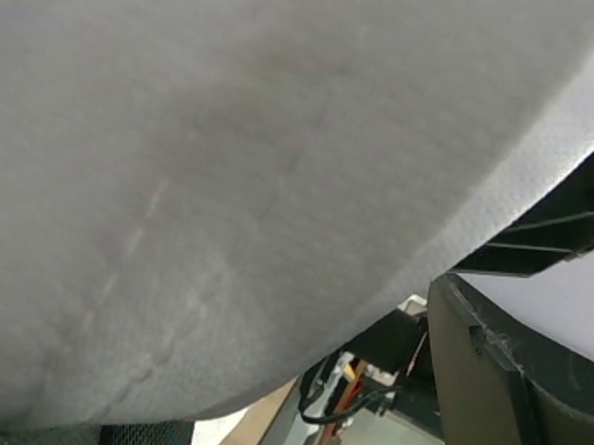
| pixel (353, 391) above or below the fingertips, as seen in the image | below |
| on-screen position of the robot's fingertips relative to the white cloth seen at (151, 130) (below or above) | below |
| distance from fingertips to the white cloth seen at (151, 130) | 8.6 centimetres |
